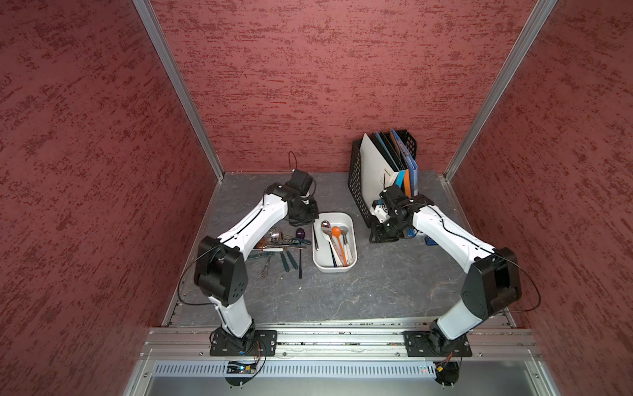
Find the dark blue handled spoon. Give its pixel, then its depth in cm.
(325, 224), 101.4 cm
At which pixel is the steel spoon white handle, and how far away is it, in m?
(344, 229), 1.010 m
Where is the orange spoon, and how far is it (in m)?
(336, 231), 0.996 m
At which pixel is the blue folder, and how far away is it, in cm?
(413, 167), 84.6 cm
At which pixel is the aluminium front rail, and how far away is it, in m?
(170, 342), 0.767 m
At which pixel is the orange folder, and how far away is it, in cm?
(407, 178), 87.4 cm
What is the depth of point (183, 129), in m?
0.956
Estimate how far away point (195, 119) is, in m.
0.995
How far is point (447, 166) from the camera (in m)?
1.229
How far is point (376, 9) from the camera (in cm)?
72.3
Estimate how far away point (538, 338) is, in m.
0.753
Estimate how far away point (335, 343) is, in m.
0.768
